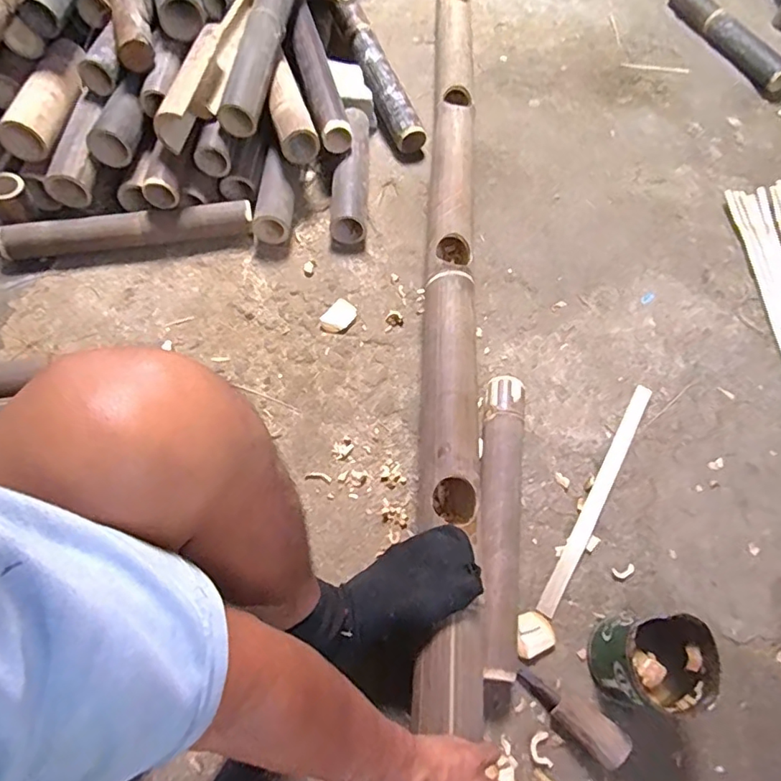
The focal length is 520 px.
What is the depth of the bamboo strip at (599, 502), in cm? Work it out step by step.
Edge pixels: (648, 388), (543, 616)
Actual size ~ 36.2 cm
Size in pixels = sqrt((648 - 543)**2 + (616 - 388)**2) = 251 px
Distance from the camera = focal length * actual size / size in pixels = 520 * 36.2 / 251 = 75.0 cm
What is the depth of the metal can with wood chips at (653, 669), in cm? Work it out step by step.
Edge pixels: (586, 661), (720, 662)
Actual size ~ 15.5 cm
Size in pixels = sqrt((720 - 586)**2 + (662 - 661)**2) = 134 px
Distance from the camera = focal length * actual size / size in pixels = 520 * 15.5 / 134 = 60.1 cm
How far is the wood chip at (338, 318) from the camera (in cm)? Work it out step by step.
Edge pixels: (351, 303), (324, 331)
Actual size ~ 6.5 cm
Size in pixels = sqrt((351 - 324)**2 + (331 - 303)**2) = 39 px
Distance from the camera = focal length * actual size / size in pixels = 520 * 6.5 / 39 = 86.7 cm
